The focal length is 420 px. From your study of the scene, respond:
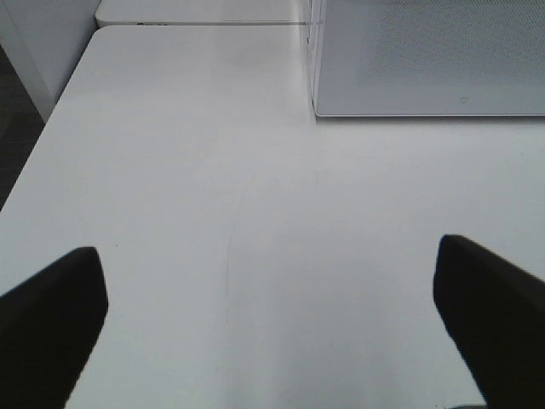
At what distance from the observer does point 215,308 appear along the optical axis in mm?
383

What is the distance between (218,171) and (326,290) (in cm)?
19.0

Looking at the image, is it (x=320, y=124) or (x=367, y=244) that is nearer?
(x=367, y=244)

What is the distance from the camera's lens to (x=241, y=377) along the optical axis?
0.344 meters

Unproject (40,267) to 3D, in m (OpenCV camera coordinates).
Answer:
(-0.225, 0.080, 0.414)

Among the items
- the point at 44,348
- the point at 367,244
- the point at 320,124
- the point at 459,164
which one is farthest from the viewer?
the point at 320,124

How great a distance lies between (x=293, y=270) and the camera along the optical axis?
407 millimetres

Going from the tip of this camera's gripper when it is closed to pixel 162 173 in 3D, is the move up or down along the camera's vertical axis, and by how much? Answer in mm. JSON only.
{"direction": "up", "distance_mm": 46}

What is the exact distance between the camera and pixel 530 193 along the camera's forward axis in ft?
1.517

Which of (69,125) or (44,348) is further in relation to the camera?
(69,125)

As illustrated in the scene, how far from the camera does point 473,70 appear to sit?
474 millimetres

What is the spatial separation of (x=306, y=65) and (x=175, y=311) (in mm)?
409

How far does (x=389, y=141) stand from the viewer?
0.521m

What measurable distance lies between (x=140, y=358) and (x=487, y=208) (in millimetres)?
373

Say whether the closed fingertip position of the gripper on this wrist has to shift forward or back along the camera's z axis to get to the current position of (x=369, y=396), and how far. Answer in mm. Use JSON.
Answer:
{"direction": "forward", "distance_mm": 213}

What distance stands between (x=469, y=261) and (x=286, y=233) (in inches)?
13.22

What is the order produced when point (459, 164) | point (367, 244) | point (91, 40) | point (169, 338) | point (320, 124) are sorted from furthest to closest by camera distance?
point (91, 40) → point (320, 124) → point (459, 164) → point (367, 244) → point (169, 338)

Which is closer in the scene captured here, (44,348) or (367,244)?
(44,348)

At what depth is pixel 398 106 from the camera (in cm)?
51.5

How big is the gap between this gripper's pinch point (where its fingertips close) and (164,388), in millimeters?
269

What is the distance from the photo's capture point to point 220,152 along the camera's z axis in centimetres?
51.2

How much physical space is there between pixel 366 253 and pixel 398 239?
0.039 meters

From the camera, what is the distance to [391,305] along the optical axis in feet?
1.254

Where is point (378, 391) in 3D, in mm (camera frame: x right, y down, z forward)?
(85, 163, 336)

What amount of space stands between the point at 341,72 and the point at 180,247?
0.845ft

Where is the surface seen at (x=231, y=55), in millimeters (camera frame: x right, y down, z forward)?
(-61, -200, 649)

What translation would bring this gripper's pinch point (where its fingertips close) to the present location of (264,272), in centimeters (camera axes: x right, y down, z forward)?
(-0.6, 5.2, 28.5)
